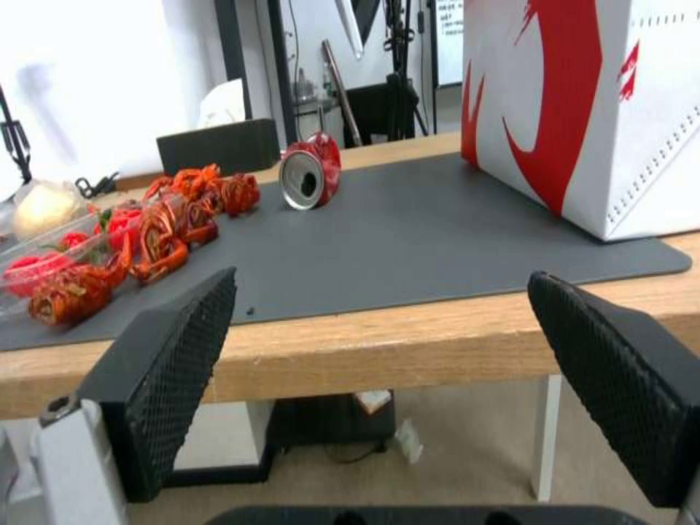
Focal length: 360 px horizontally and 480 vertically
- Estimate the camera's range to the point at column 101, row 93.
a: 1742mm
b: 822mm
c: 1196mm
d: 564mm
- b
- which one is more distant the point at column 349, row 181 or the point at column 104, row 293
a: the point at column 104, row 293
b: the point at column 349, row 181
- b
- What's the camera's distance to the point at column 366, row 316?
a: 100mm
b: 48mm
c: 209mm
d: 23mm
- c
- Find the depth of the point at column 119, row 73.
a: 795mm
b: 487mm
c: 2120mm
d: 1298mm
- a
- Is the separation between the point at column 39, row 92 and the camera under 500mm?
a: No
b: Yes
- a
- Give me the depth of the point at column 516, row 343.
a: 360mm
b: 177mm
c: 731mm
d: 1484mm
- b
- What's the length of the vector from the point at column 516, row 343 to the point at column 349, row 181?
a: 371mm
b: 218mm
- a
